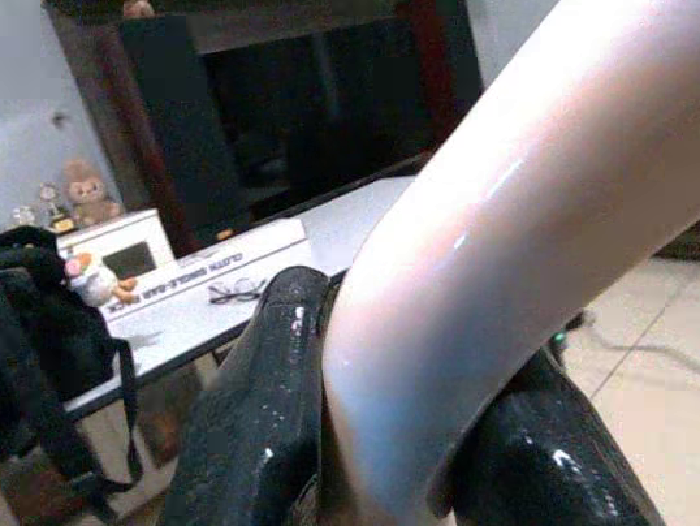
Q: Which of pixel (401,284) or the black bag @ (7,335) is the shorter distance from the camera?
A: Pixel (401,284).
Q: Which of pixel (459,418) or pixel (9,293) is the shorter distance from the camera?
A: Pixel (459,418).
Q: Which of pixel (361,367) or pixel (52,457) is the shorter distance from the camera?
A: Pixel (361,367).
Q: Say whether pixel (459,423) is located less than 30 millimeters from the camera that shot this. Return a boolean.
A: False
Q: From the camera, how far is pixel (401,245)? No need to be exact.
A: 62 millimeters.
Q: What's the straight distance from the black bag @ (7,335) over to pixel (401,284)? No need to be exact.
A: 708 millimeters.
